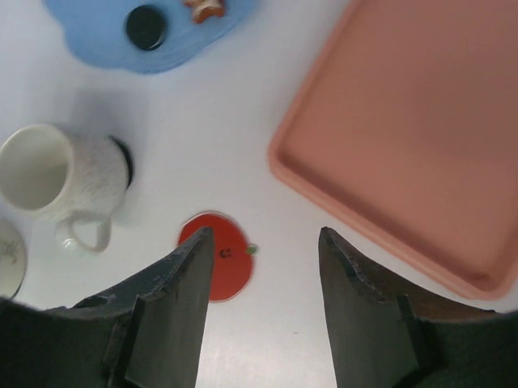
Prompt: From the camera's view, which side of the gripper is the cream mug not on, left or right?
Response: Right

Prompt: Hit the cream mug from its right side, as seen in the image: would it move toward the picture's middle?
Response: No

